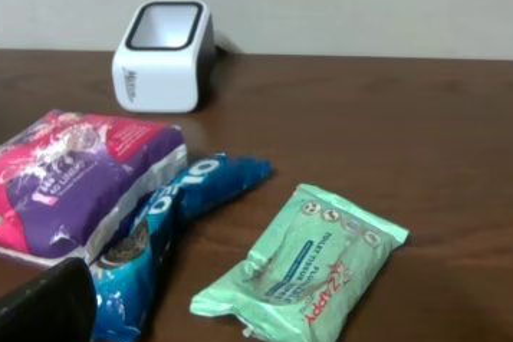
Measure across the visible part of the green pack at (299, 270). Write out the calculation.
Physical size ≈ 7.1 cm
Edge pixels: (256, 242), (352, 306)
Size in the image = √((352 − 256)² + (306 − 242)²) = 115 px
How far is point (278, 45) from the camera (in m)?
0.617
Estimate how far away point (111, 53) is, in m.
0.637
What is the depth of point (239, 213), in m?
0.359
